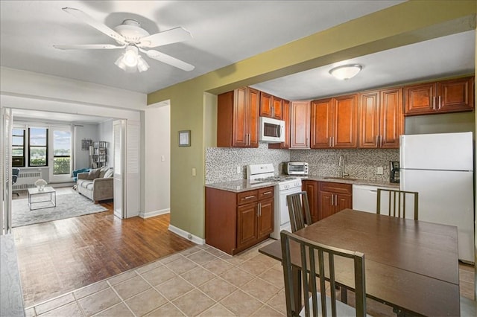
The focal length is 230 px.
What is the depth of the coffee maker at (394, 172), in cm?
369.9
